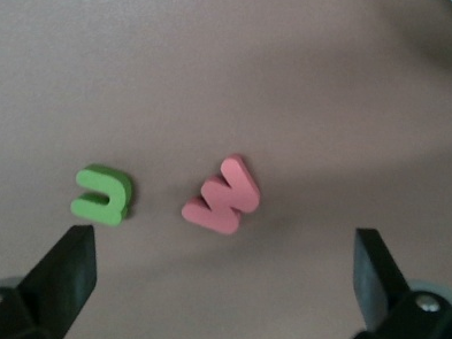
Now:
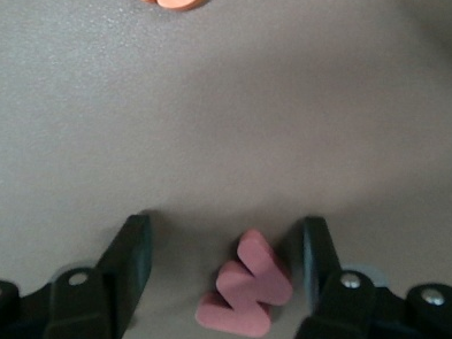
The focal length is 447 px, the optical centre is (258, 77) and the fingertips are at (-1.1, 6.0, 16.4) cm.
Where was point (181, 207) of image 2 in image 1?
[176, 129]
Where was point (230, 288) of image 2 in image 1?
[211, 195]
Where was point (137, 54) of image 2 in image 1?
[154, 6]
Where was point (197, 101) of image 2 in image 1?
[198, 48]
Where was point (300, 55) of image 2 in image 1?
[283, 21]
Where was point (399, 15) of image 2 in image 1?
out of view
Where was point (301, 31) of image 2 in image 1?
[286, 1]
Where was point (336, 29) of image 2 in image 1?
[313, 3]
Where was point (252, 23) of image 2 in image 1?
out of view
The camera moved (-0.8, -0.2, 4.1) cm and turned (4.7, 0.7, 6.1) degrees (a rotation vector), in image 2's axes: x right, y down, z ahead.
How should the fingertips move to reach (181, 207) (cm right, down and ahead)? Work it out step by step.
Match in image 1: (176, 129)
Lens distortion: small
Corrected for the turn = (176, 129) rotated by (-4.7, -0.7, -6.1) degrees = (177, 176)
Shift in y = 176 - 207 = -31 px
Pixels from centre = 176 - 77 = 99 px
Depth = (focal length * move down - pixels from centre * move ahead) / shift = (447 * (-0.2) - 99 * 4.1) / (-31) = (-89.4 - 405.9) / (-31) = -495.3 / (-31) = 16.0 cm
Right of the camera = (x - centre x) * depth / focal length = (181 - 258) * 16.0 / 447 = -2.8 cm
Down from the camera = (y - centre y) * depth / focal length = (207 - 77) * 16.0 / 447 = 4.7 cm
From the fingertips = (right, down, depth) - fingertips = (-2.8, 4.7, 16.0) - (-1.1, 6.0, 16.4) = (-1.7, -1.3, -0.4) cm
If I closed now, would that point be between the fingertips? maybe
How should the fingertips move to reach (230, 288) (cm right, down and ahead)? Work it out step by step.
Match in image 1: (211, 195)
Lens distortion: small
Corrected for the turn = (211, 195) rotated by (-4.7, -0.7, -6.1) degrees = (219, 240)
Shift in y = 240 - 288 = -48 px
Pixels from centre = 240 - 77 = 163 px
Depth = (focal length * move down - pixels from centre * move ahead) / shift = (447 * (-0.2) - 163 * 4.1) / (-48) = (-89.4 - 668.3) / (-48) = -757.7 / (-48) = 15.8 cm
Right of the camera = (x - centre x) * depth / focal length = (230 - 258) * 15.8 / 447 = -1.0 cm
Down from the camera = (y - centre y) * depth / focal length = (288 - 77) * 15.8 / 447 = 7.5 cm
From the fingertips = (right, down, depth) - fingertips = (-1.0, 7.5, 15.8) - (-1.1, 6.0, 16.4) = (0.1, 1.5, -0.6) cm
If I closed now, would that point be between the fingertips? maybe
